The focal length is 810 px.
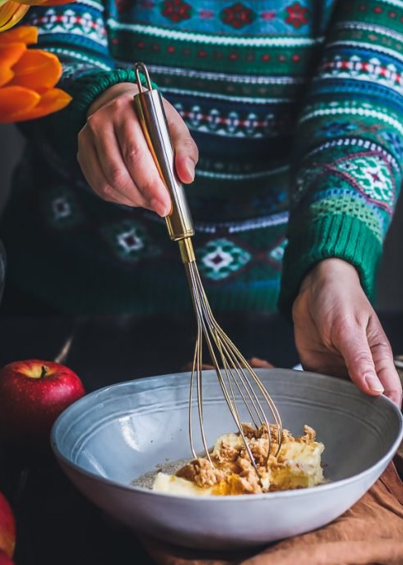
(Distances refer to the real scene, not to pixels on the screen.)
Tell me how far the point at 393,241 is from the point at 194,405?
1.20m

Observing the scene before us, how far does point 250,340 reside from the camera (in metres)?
1.00

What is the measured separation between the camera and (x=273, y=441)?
2.19ft

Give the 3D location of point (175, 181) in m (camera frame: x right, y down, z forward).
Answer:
(-0.02, -0.09, 0.69)

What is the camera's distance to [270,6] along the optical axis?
3.59 feet

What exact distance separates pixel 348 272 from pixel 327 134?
227mm

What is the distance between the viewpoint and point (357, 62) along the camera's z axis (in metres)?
1.00

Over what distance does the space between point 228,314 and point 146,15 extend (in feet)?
1.39

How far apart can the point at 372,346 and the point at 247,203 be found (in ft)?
1.60

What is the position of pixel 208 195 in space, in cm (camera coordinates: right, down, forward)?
(1, -12, 116)

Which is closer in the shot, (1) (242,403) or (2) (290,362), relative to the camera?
(1) (242,403)

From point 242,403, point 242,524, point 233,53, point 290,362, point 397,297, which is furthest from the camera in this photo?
point 397,297

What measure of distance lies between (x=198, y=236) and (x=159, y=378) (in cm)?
45

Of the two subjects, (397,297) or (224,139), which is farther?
(397,297)

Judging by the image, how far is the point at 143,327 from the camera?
1.06m

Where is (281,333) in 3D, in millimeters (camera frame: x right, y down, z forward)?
(101, 64, 1027)

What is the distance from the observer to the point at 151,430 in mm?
727

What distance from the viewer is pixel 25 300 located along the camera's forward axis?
1.26 meters

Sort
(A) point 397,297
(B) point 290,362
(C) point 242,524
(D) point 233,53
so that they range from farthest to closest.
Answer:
(A) point 397,297
(D) point 233,53
(B) point 290,362
(C) point 242,524

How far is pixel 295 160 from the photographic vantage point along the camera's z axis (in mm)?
1006

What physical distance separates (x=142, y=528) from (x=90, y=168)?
1.15 ft

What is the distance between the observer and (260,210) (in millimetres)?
1188

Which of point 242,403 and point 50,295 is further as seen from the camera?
point 50,295
